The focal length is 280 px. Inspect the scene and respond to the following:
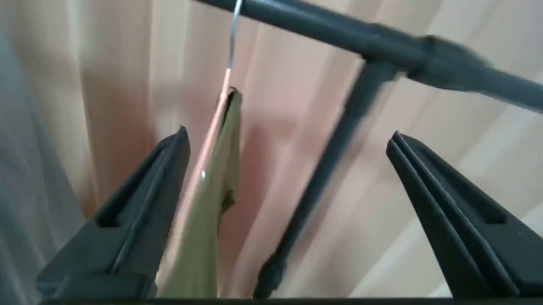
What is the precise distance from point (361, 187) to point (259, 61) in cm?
34.7

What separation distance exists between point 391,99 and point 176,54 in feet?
1.14

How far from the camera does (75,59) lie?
0.43 meters

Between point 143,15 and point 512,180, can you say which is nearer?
point 143,15

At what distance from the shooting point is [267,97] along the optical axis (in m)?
0.46

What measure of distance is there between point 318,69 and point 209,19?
0.568ft

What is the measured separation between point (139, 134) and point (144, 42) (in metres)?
0.19

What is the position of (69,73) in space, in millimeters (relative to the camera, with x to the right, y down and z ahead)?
(-329, -132, 446)

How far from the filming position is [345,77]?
0.43 meters

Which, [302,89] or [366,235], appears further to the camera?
[366,235]

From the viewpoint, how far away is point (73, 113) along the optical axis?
1.632 feet

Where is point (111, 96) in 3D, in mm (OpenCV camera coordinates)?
(-274, -100, 473)

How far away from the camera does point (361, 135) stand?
1.641 feet

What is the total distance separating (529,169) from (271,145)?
0.49 meters

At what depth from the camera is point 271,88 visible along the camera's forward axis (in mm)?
446

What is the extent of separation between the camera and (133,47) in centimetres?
41.2

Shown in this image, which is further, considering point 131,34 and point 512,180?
point 512,180

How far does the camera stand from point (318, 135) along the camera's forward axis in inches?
19.96

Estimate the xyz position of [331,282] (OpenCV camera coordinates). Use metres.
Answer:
(0.192, 0.405, 0.863)

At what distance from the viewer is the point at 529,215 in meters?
0.57

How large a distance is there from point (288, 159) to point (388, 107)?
0.20 m
